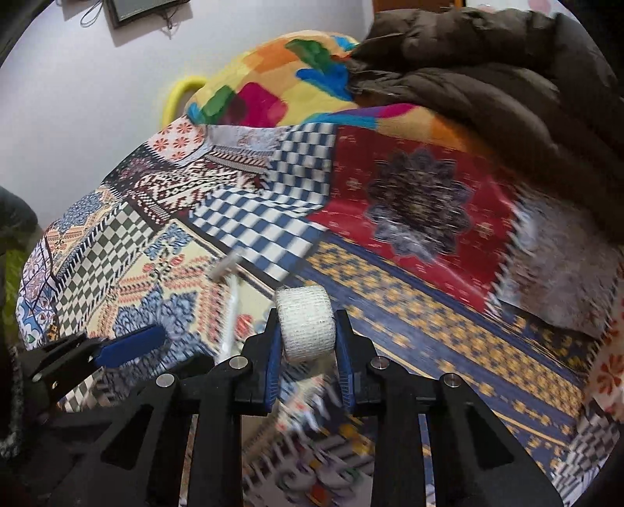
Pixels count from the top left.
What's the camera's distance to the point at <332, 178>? ~0.265 metres
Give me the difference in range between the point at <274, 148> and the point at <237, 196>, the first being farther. ~0.065 metres
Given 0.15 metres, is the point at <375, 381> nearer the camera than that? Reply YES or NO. YES
